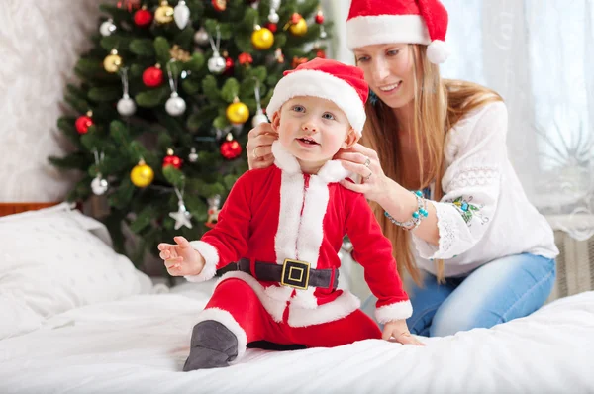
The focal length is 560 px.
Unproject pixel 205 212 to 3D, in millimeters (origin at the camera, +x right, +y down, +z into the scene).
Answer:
(-345, 58, 2100)

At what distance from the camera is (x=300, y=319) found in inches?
43.4

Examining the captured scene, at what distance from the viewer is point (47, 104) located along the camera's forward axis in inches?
86.3

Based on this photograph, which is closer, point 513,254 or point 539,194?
point 513,254

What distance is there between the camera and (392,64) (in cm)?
151

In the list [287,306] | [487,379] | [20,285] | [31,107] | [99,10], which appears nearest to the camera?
[487,379]

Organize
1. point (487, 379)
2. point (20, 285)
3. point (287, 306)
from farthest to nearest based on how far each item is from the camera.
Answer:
point (20, 285), point (287, 306), point (487, 379)

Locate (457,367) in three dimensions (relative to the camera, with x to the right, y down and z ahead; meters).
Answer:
(0.26, 0.28, 0.90)

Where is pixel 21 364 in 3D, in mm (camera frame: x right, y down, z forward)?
(-523, 318, 1058)

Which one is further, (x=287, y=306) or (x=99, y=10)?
(x=99, y=10)

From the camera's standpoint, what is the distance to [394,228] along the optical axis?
164cm

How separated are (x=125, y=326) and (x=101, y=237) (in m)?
0.90

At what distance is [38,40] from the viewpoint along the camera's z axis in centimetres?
213

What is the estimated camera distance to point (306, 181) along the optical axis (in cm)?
111

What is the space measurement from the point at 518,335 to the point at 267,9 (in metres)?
1.64

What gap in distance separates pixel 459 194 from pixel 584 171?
3.13 feet

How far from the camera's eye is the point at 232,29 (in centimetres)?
222

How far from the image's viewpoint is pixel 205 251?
105 centimetres

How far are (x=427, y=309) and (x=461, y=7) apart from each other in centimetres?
129

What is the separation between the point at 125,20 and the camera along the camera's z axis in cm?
233

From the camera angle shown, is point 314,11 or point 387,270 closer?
point 387,270

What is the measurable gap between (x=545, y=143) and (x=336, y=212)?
54.5 inches

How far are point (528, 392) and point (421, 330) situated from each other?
844mm
